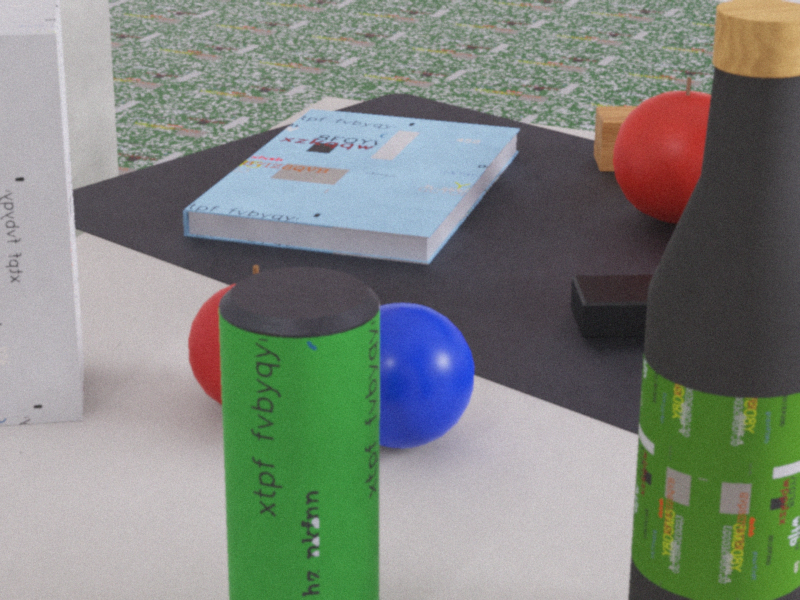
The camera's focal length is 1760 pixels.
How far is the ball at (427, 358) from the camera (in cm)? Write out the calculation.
Physical size ≈ 5.8 cm
Endpoints: (427, 307), (427, 443)
Size in the image = 443 - 307 = 136 px
Depth = focal length × physical size / size in the image = 1760 × 5.8 / 136 = 75.1 cm
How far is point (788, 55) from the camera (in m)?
0.52
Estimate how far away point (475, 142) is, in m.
1.12
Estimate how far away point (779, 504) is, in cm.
56.8
